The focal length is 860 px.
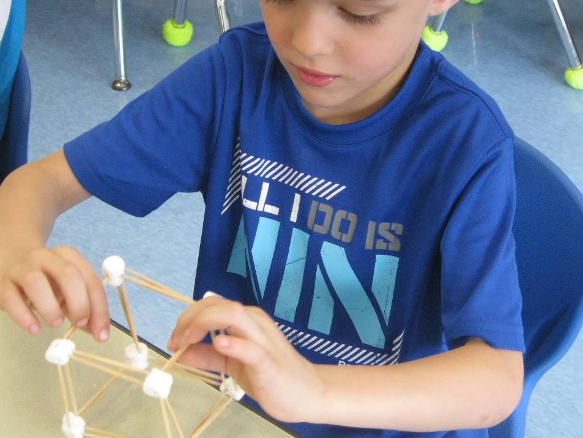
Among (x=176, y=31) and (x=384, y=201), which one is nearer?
(x=384, y=201)

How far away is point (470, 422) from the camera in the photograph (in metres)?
0.73

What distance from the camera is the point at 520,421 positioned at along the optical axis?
0.95 meters

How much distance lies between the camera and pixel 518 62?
2.68 m

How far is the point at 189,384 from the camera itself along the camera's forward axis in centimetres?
69

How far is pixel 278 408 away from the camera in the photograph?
2.02 feet

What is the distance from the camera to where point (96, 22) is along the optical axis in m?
2.71

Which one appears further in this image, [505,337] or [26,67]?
[26,67]

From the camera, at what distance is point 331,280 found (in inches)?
34.2

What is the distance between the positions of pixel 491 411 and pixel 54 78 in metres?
1.95

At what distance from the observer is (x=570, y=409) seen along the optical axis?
5.16 feet

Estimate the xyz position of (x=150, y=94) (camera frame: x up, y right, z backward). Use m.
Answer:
(0.13, -0.15, -0.91)

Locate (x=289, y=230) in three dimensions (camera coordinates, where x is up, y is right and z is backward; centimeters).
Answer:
(-1, 0, -87)

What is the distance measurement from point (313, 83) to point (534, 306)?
37 centimetres

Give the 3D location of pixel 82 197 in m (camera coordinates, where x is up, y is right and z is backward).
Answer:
(0.02, -0.22, -0.93)

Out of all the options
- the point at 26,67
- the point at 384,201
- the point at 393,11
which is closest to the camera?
the point at 393,11

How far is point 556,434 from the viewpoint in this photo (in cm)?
153

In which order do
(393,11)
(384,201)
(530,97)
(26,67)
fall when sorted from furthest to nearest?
(530,97) > (26,67) > (384,201) > (393,11)

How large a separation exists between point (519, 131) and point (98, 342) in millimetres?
1839

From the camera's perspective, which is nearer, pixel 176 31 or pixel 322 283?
pixel 322 283

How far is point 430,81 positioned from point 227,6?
7.11 ft

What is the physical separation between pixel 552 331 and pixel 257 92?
1.29 feet

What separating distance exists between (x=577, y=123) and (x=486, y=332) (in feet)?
5.94
